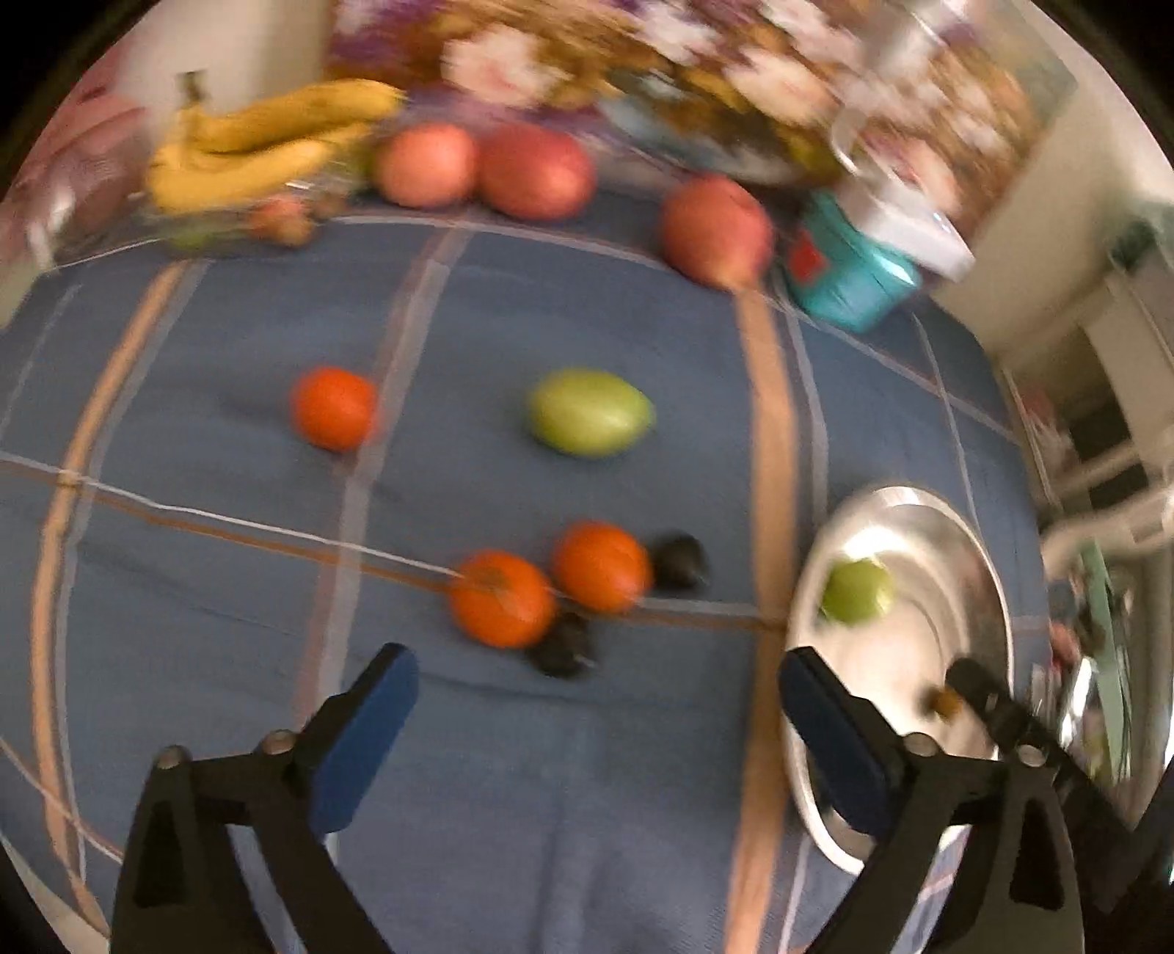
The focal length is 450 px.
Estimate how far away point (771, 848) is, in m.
0.171
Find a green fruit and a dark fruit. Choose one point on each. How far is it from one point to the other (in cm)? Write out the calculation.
Green fruit: pixel (585, 412), depth ≈ 18.7 cm
Dark fruit: pixel (560, 654), depth ≈ 16.8 cm
Difference across the image ≈ 9.8 cm
Depth difference = 18.7 - 16.8 = 1.9 cm
Straight-line distance = √(difference across the image² + depth difference²) = √(9.8² + 1.9²) = 10.0 cm
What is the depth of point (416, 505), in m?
0.187
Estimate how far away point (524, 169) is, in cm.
22.0
